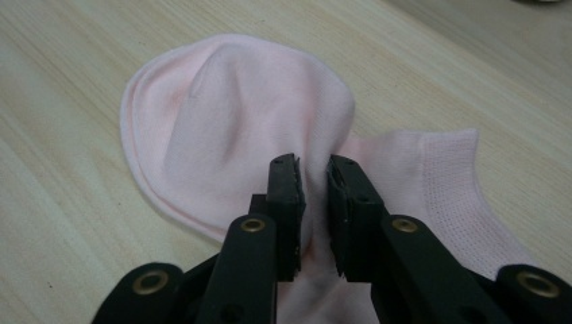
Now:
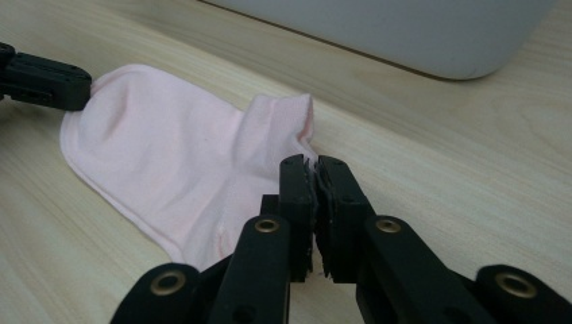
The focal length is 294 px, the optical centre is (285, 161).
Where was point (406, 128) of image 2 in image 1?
[468, 42]
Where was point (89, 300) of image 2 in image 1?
[83, 162]
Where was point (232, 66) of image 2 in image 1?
out of view
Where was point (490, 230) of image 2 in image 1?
[541, 153]
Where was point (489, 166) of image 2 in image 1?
[548, 93]
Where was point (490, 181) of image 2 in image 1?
[547, 108]
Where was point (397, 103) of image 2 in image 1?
[460, 14]
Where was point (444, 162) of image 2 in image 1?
[503, 82]
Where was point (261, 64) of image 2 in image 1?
out of view
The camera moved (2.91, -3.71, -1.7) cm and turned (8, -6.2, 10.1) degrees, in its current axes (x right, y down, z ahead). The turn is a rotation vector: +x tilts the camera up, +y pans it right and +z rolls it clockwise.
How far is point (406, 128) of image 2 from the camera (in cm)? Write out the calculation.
In image 1: (468, 42)
Lens distortion: small
With the camera's turn undone = (468, 42) rotated by (-8, 6.2, -10.1) degrees = (482, 48)
Disparity in y = 48 - 128 = -80 px
Pixels from centre = 48 - 161 = -113 px
Depth = (focal length * move down - pixels from centre * move ahead) / disparity = (294 * (-3.71) - (-113) * (-1.7)) / (-80) = (-1090.74 - 192.1) / (-80) = -1282.84 / (-80) = 16.0 cm
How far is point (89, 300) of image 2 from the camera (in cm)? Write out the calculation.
In image 1: (83, 162)
Lens distortion: small
With the camera's turn undone = (83, 162) rotated by (-8, 6.2, -10.1) degrees = (130, 233)
Disparity in y = 233 - 300 = -67 px
Pixels from centre = 233 - 161 = 72 px
Depth = (focal length * move down - pixels from centre * move ahead) / disparity = (294 * (-3.71) - 72 * (-1.7)) / (-67) = (-1090.74 - (-122.4)) / (-67) = -968.34 / (-67) = 14.5 cm
